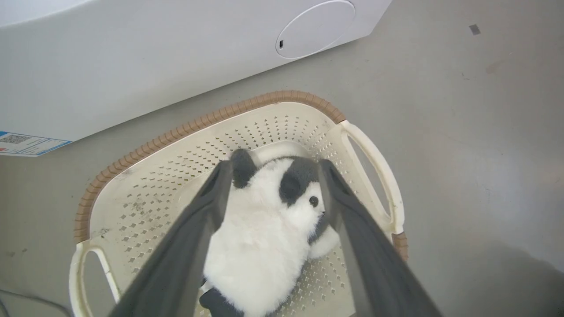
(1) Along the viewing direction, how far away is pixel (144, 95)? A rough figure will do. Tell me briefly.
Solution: From the lens, pixel (144, 95) is about 32 centimeters away.
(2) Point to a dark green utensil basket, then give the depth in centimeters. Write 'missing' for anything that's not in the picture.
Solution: missing
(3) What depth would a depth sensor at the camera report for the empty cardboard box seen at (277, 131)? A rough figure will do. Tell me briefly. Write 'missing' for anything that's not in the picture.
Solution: missing
